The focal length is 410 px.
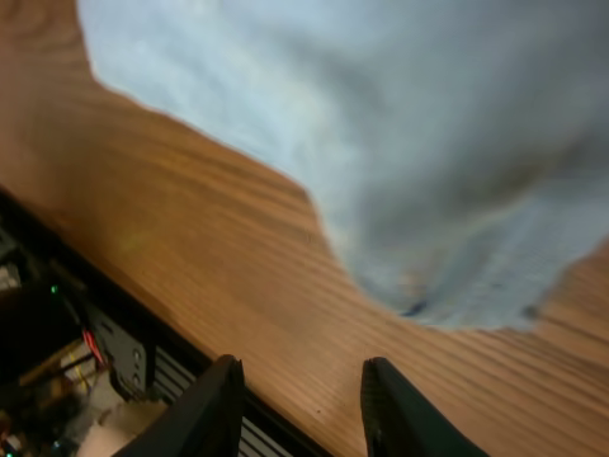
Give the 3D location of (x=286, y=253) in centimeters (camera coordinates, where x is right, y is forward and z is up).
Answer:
(-1.0, 22.8, -1.4)

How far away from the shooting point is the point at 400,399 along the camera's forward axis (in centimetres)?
7.0

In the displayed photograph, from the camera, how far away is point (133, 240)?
0.309 metres

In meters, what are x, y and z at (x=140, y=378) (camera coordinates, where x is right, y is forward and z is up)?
(-0.139, 0.347, -0.128)

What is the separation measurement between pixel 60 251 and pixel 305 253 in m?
0.263

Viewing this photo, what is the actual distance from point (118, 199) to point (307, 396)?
0.192 meters

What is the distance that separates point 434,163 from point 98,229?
281mm

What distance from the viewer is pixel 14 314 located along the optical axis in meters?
0.313

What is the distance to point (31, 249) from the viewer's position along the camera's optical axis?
357 mm

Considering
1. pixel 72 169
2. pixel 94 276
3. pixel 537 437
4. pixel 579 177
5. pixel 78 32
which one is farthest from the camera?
pixel 94 276

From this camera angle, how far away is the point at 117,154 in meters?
0.272

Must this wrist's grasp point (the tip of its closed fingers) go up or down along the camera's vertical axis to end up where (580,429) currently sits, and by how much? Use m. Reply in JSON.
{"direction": "down", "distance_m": 0.054}

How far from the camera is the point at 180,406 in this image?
0.068m

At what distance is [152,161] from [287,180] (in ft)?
0.331

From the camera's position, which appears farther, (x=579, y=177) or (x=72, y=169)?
(x=72, y=169)

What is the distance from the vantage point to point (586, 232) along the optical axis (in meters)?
0.144

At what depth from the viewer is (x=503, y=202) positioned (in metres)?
0.151

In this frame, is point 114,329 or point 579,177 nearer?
point 579,177

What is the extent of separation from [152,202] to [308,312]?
0.421ft

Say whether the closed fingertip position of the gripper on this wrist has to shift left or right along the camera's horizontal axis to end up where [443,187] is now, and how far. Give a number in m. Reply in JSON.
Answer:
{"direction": "right", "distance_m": 0.053}

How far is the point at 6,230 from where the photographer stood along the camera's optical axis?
372 mm

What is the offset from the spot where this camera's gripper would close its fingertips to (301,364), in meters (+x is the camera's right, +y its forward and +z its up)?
(-0.001, 0.170, -0.053)

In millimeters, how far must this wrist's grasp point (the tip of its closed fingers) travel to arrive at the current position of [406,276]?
100

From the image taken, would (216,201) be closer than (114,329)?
Yes

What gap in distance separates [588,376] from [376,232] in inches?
4.09

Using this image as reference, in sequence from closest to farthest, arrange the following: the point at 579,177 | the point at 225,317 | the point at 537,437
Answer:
1. the point at 579,177
2. the point at 537,437
3. the point at 225,317

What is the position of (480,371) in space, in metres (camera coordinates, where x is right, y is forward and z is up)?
(0.083, 0.195, -0.068)
